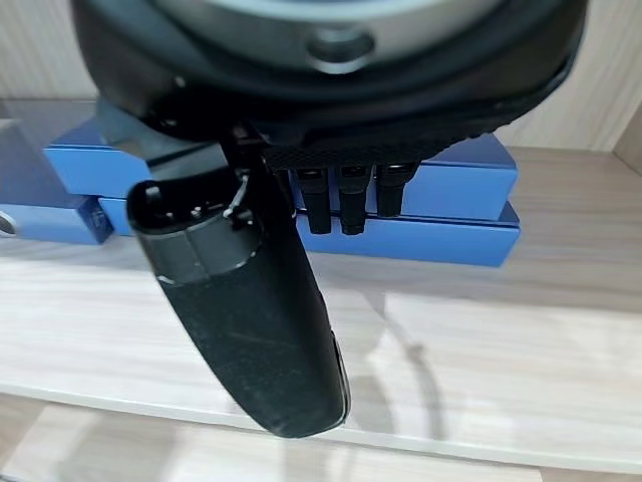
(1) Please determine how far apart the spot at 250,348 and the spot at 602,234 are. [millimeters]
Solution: 328 millimeters
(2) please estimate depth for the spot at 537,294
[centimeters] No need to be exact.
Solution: 22 centimeters
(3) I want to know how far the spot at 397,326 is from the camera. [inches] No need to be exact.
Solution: 8 inches
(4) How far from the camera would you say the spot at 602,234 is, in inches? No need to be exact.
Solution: 10 inches
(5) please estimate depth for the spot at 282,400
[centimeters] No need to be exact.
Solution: 8 centimeters
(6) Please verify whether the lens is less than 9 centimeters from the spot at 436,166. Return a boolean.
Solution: false
